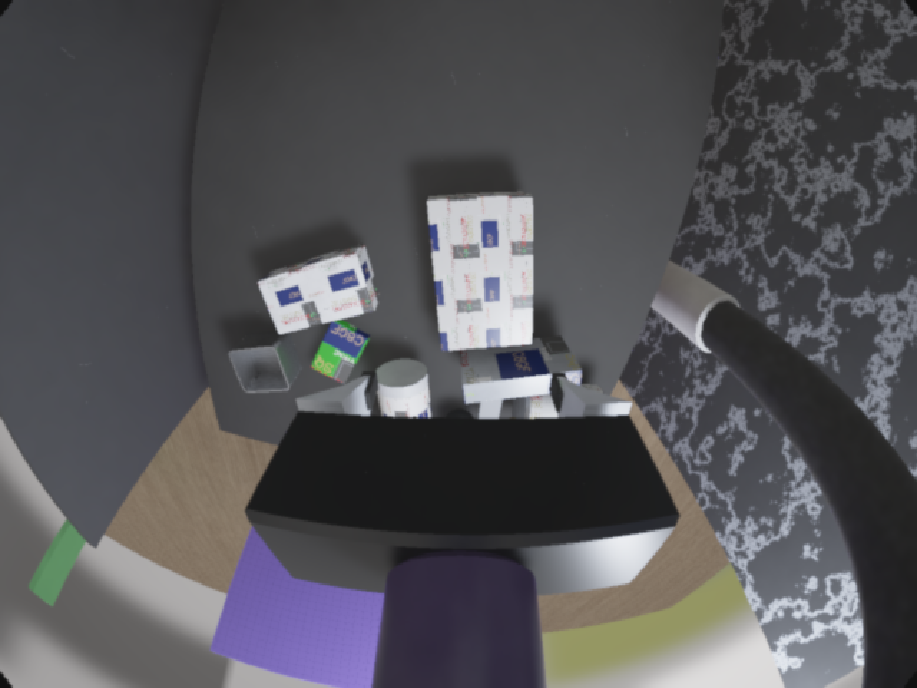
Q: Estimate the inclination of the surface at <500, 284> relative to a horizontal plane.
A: 0°.
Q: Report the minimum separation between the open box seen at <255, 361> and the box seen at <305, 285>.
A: 1.6 cm.
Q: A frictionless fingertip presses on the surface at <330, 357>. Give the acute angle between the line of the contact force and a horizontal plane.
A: 90°.
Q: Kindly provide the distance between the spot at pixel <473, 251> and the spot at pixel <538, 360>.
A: 13.9 cm.
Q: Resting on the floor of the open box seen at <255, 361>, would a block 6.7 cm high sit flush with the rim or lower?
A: No.
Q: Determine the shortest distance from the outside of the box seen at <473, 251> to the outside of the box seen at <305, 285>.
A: 6.6 cm.
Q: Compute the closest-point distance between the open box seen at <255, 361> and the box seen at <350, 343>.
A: 2.0 cm.
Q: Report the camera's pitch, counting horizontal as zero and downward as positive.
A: 62°.
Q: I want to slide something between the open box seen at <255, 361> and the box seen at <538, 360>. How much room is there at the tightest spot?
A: 20.9 cm.
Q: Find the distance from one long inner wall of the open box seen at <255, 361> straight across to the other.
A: 5.8 cm.
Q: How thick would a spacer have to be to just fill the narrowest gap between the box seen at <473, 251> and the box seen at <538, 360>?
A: 2.0 cm.
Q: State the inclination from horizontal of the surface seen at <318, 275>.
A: 0°.
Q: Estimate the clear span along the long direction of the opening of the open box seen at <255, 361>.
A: 6.9 cm.
